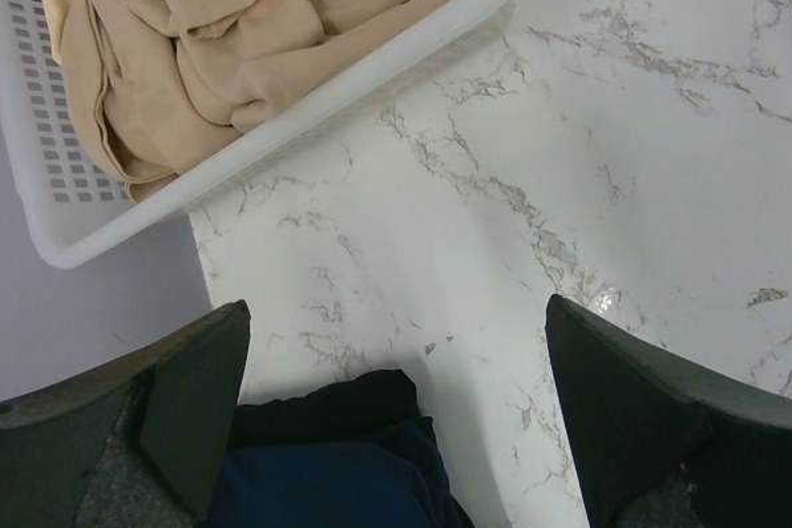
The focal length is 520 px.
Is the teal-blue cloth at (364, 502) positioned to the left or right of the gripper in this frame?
The side of the gripper that the teal-blue cloth at (364, 502) is on is the left.

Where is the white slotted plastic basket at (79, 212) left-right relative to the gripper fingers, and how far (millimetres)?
To be in line with the white slotted plastic basket at (79, 212), the fingertips should slide 213 mm left.

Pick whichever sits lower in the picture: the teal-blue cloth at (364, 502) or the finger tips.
The teal-blue cloth at (364, 502) is lower in the picture.

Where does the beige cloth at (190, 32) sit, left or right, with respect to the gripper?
To center on the beige cloth at (190, 32), the arm must translate left.

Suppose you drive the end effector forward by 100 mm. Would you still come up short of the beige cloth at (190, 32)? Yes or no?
Yes

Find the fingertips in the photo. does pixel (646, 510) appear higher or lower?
Pixel (646, 510) is lower in the photo.

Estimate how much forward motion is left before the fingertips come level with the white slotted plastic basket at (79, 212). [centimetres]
Depth-wise, along the approach, the white slotted plastic basket at (79, 212) lies in front of the fingers by 15.8 cm.

